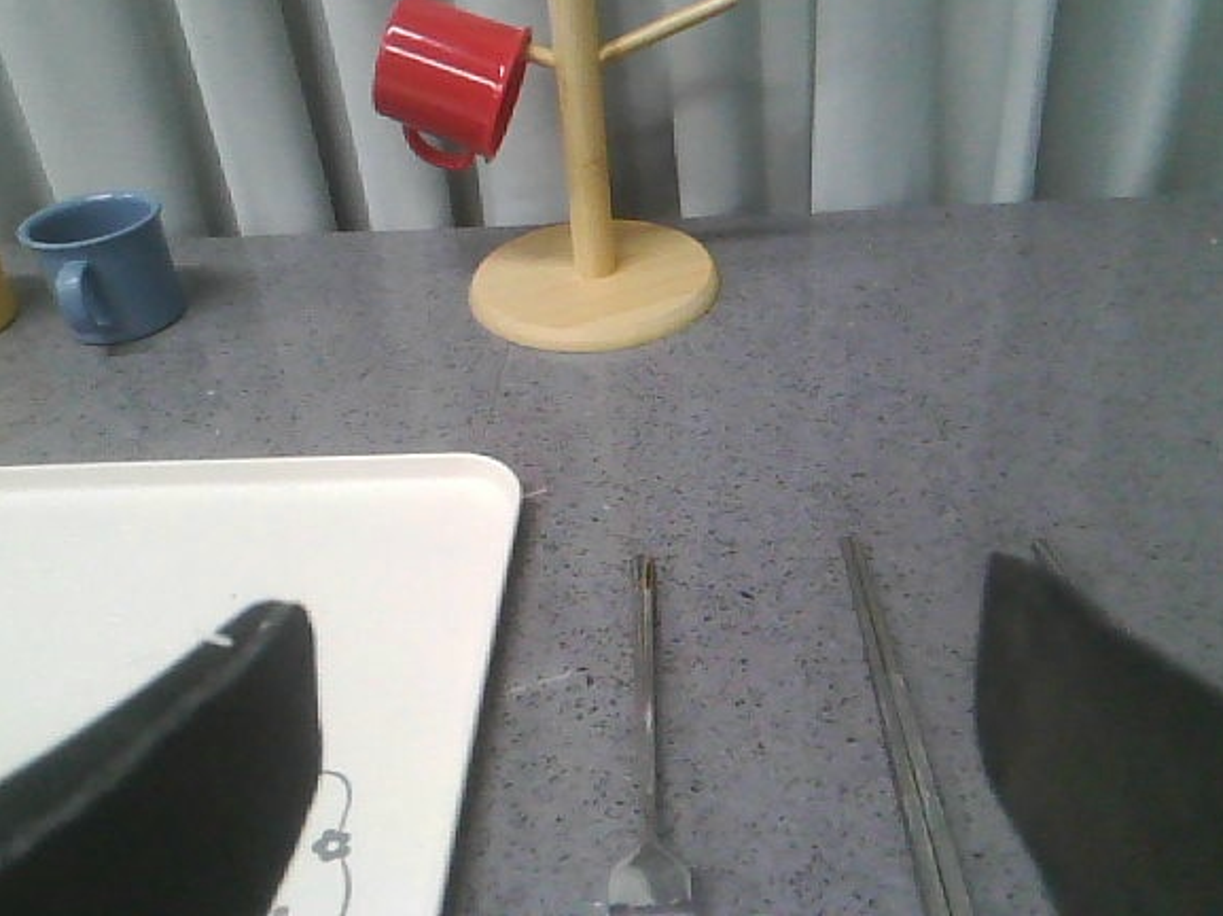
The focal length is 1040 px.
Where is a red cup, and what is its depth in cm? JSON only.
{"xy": [450, 62], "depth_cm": 52.6}
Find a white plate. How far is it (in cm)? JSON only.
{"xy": [100, 567], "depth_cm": 44.1}
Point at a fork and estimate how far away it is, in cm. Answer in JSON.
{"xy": [651, 883], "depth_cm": 31.4}
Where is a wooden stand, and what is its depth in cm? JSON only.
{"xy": [600, 280], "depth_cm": 61.4}
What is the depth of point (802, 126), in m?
0.686
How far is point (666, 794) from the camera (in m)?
0.340
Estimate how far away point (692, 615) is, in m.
0.403
